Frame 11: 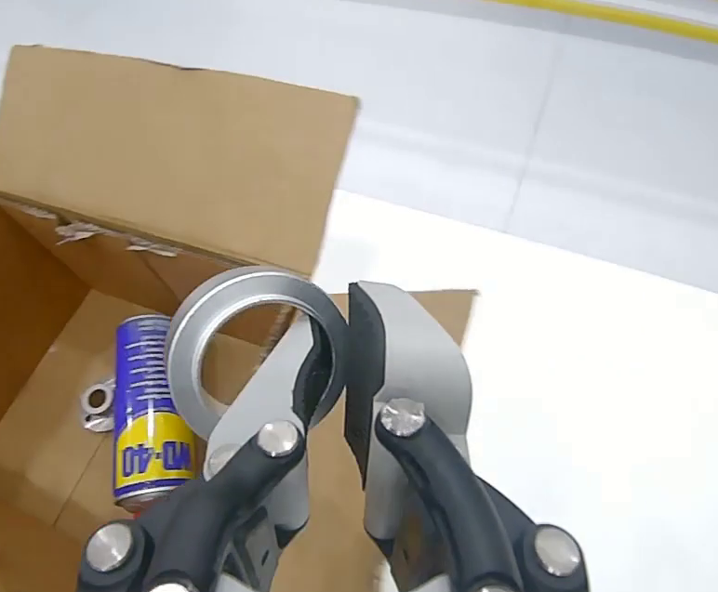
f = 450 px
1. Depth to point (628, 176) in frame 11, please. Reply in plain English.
Relative to the camera, point (628, 176) in frame 11 sits at a depth of 127.8 cm.
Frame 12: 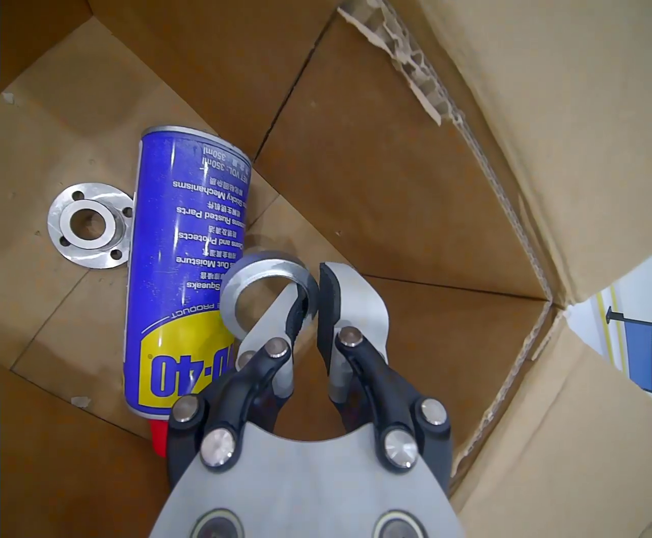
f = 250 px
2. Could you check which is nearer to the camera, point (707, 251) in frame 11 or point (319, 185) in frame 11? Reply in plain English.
Of point (707, 251) in frame 11 and point (319, 185) in frame 11, the shallower in depth is point (319, 185) in frame 11.
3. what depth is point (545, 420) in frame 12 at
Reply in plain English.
The camera is separated from point (545, 420) in frame 12 by 11.7 cm.
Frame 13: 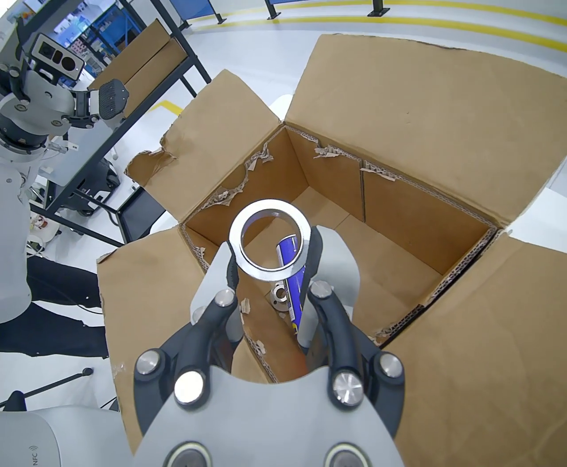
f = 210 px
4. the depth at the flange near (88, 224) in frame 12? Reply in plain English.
The flange near (88, 224) in frame 12 sits 16.8 cm from the camera.
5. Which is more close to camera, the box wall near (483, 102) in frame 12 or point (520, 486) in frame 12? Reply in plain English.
The nearer to the camera, of the box wall near (483, 102) in frame 12 and point (520, 486) in frame 12, is the box wall near (483, 102) in frame 12.
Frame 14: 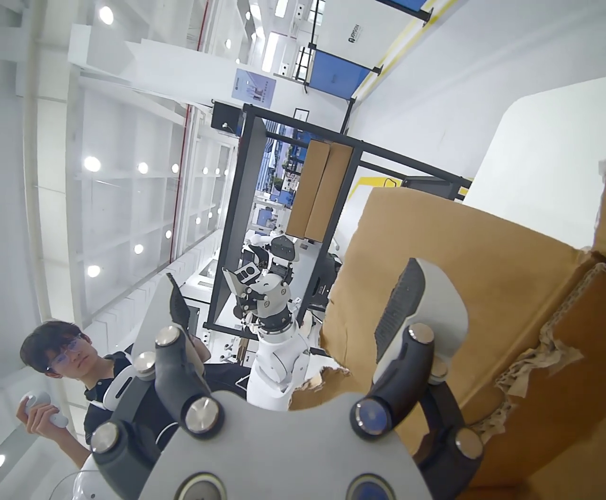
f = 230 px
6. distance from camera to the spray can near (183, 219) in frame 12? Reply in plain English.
The spray can near (183, 219) in frame 12 has a depth from the camera of 14.5 cm.
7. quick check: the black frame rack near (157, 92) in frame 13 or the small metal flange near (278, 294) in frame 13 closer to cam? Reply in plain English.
Of the black frame rack near (157, 92) in frame 13 and the small metal flange near (278, 294) in frame 13, the one in front from the camera's view is the small metal flange.
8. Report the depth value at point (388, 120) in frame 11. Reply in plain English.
Point (388, 120) in frame 11 lies at roughly 144.9 cm from the camera.
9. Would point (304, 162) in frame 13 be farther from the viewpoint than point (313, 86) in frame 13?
Yes
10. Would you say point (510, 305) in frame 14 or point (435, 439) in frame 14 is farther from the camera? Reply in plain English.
Of point (510, 305) in frame 14 and point (435, 439) in frame 14, the camera is farther from point (510, 305) in frame 14.
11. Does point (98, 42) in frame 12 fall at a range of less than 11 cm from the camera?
No
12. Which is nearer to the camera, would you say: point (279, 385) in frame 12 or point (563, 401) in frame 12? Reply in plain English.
Out of point (279, 385) in frame 12 and point (563, 401) in frame 12, closest to the camera is point (279, 385) in frame 12.
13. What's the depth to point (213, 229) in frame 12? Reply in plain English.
Point (213, 229) in frame 12 sits 15.4 cm from the camera.
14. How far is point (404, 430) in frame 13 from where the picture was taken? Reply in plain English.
Point (404, 430) in frame 13 lies at roughly 13.0 cm from the camera.
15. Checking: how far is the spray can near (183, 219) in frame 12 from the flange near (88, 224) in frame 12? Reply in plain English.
The real-world distance between the spray can near (183, 219) in frame 12 and the flange near (88, 224) in frame 12 is approximately 8.6 cm.
